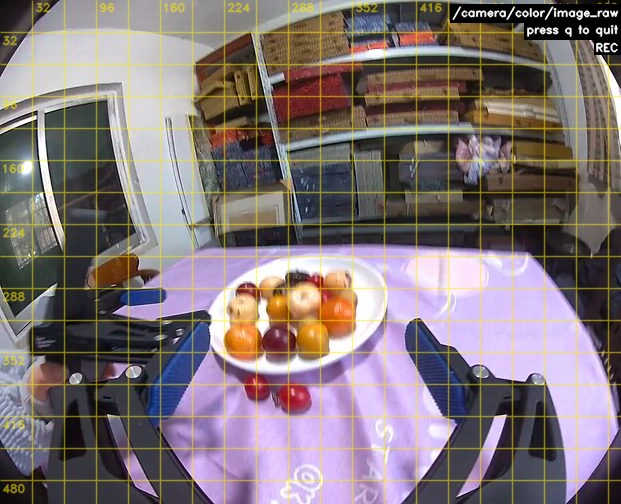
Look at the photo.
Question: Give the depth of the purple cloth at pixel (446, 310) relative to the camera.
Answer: 28.0 cm

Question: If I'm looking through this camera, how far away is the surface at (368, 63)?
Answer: 102.3 cm

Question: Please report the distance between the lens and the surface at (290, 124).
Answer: 127.8 cm

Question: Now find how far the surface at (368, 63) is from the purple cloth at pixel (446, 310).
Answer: 142.2 cm

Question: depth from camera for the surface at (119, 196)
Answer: 114.4 cm

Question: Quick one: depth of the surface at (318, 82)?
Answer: 103.0 cm

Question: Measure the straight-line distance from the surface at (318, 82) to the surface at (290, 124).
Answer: 32.6 cm

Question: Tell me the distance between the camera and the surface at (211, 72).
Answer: 137.0 cm

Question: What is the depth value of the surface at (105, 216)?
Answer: 109.4 cm

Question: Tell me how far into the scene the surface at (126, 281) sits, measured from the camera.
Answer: 99.8 cm

